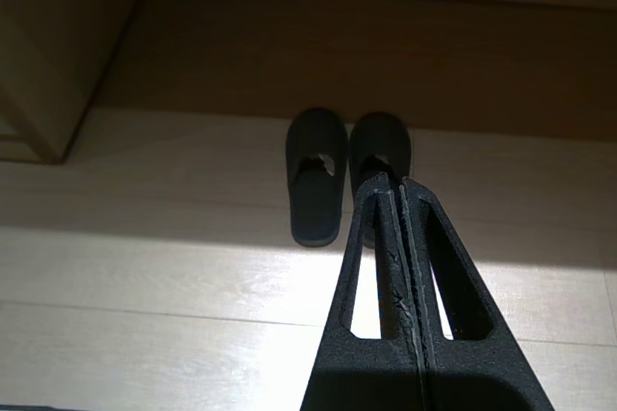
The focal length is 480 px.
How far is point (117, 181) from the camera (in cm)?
81.7
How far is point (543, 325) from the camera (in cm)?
71.4
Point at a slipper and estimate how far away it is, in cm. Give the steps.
Location: (315, 146)
Endpoints: (287, 177), (344, 177)
Apparent size = 344 - 287 = 57 px
Physical size ~ 9.7 cm
Depth = focal length * physical size / apparent size = 480 * 9.7 / 57 = 81.7 cm
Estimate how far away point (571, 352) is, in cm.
69.5
